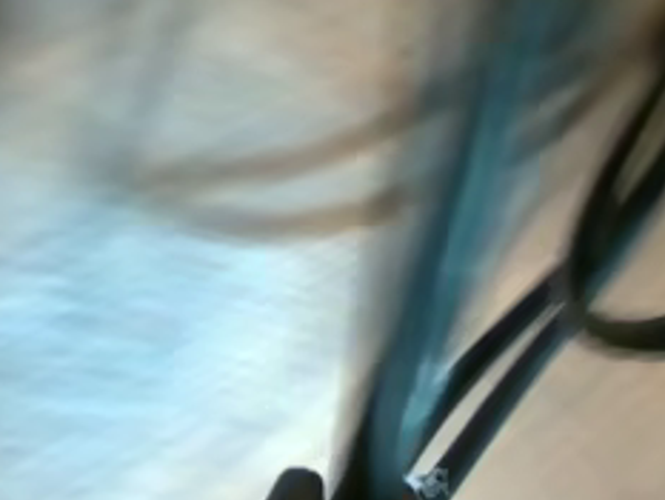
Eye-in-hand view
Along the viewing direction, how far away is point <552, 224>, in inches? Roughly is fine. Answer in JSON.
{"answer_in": 7}
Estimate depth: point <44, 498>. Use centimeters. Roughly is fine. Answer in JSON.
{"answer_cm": 15}
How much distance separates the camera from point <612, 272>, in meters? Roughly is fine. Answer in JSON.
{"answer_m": 0.19}
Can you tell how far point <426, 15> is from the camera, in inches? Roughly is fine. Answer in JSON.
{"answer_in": 6}
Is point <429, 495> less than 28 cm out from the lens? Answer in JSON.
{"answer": true}
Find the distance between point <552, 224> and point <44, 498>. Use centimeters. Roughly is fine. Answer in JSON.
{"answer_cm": 10}
